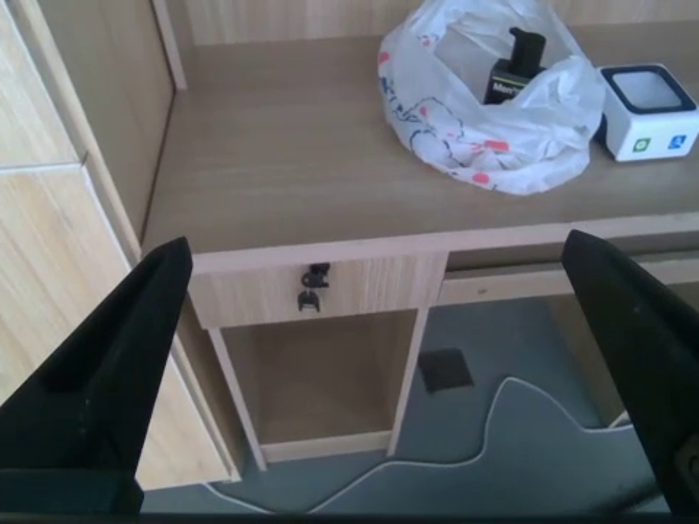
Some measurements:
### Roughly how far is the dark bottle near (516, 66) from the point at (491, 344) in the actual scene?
33.2 in

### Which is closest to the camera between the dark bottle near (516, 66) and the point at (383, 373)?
the dark bottle near (516, 66)

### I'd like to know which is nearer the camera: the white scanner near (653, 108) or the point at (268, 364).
the white scanner near (653, 108)

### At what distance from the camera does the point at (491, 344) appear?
48.1 in

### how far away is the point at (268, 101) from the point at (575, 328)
35.5 in

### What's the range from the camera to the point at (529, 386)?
45.2 in

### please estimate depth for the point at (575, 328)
45.3 in

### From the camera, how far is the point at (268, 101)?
25.4 in

